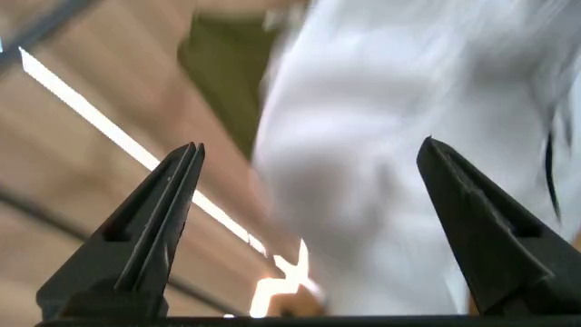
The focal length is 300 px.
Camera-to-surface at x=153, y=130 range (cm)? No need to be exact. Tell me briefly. Somewhere near 70 centimetres.
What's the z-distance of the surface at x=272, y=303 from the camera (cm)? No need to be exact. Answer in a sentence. The camera is 122 centimetres from the surface at x=272, y=303.
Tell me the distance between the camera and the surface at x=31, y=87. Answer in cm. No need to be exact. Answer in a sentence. The camera is 54 centimetres from the surface at x=31, y=87.
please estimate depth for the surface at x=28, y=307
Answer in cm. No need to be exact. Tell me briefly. 72 centimetres from the camera.
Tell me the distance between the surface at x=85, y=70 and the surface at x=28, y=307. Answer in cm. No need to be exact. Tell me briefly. Straight line: 61 centimetres.
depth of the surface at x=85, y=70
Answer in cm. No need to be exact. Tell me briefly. About 58 centimetres.
